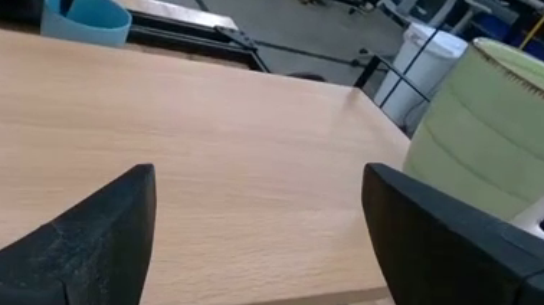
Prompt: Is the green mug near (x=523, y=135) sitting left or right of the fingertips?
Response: Right.

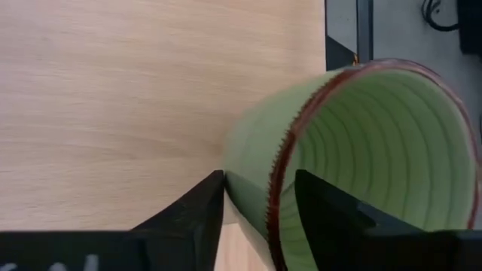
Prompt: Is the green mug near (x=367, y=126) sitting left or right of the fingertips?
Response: Right.

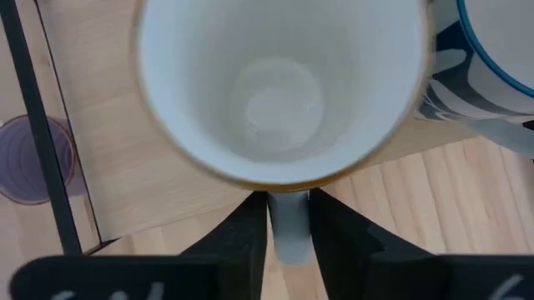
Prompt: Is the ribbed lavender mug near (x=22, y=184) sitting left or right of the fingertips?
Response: Left.

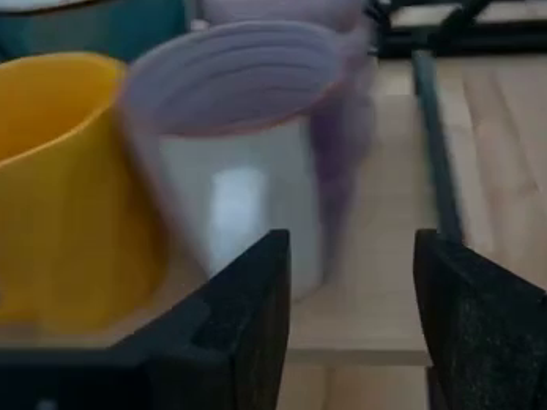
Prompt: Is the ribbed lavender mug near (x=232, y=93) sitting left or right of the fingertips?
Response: Left.

